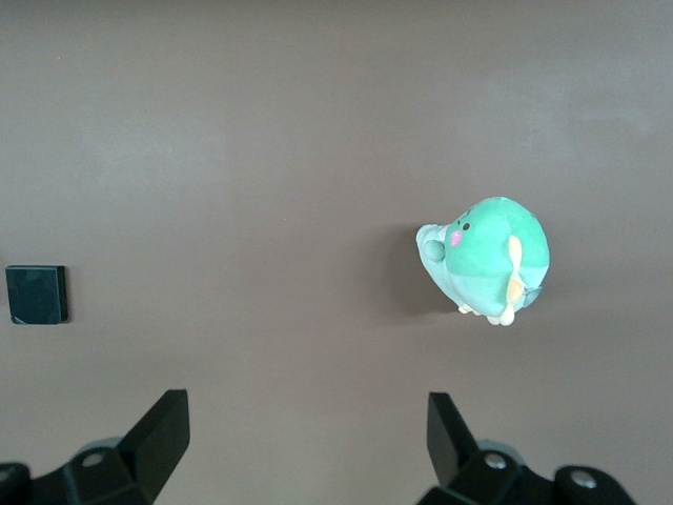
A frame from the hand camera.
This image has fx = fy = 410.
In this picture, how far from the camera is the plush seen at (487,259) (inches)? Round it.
16 inches
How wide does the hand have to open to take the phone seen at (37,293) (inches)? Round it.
3 inches
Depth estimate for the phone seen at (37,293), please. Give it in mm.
572 millimeters
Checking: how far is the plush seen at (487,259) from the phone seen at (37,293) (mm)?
602 millimeters
